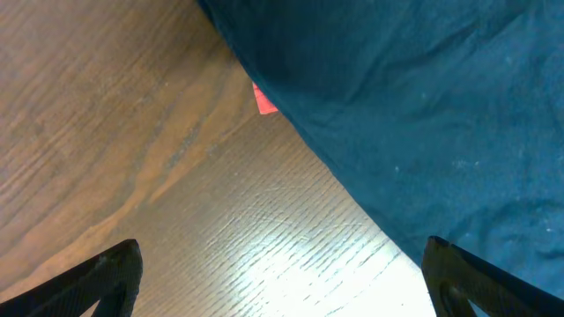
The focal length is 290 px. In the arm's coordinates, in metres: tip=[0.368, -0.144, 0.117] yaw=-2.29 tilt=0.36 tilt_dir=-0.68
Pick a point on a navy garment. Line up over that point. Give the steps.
Navy garment: at (423, 105)
Going straight down, the gripper lands at: (282, 191)
Error right in the picture ≈ 0.100 m
Error up in the picture ≈ 0.065 m
Picture right, in the arm's axes = (cos(yaw), sin(yaw)) = (cos(-2.29), sin(-2.29)) = (-0.659, -0.752)
Picture up, in the arm's axes = (-sin(yaw), cos(yaw)) = (0.752, -0.659)
Move = error right * picture right + error up * picture up = 0.100 * (-0.659, -0.752) + 0.065 * (0.752, -0.659) = (-0.017, -0.118) m
Goal = tip + move = (0.368, -0.144) + (-0.017, -0.118) = (0.351, -0.262) m
Distance to move = sqrt((-0.017)^2 + (-0.118)^2) = 0.119 m
Already lined up (within 0.02 m)? 0.119 >= 0.02, so no
